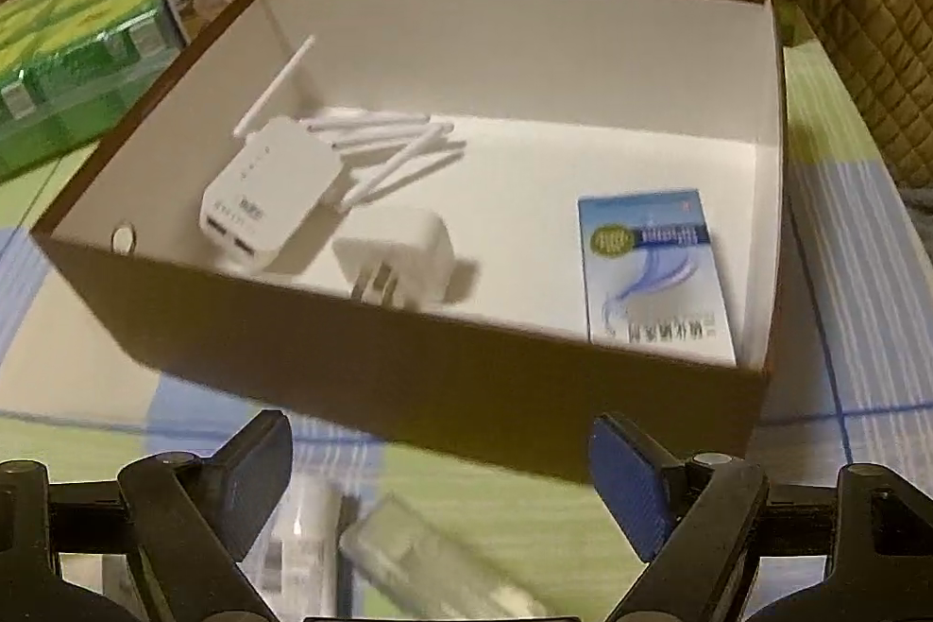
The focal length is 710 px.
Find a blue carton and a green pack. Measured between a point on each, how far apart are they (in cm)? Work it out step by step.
Blue carton: at (659, 273), depth ~ 31.1 cm
Green pack: at (47, 75), depth ~ 48.9 cm
Difference across the image ~ 44.2 cm
Depth difference = 48.9 - 31.1 = 17.8 cm
Total distance = sqrt(difference across the image**2 + depth difference**2) = sqrt(44.2**2 + 17.8**2) = 47.6 cm
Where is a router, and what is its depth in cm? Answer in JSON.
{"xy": [255, 207], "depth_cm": 38.5}
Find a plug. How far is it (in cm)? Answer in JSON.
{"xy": [397, 254], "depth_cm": 34.4}
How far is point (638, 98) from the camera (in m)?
0.40
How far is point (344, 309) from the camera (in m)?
0.24
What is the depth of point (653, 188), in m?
0.40
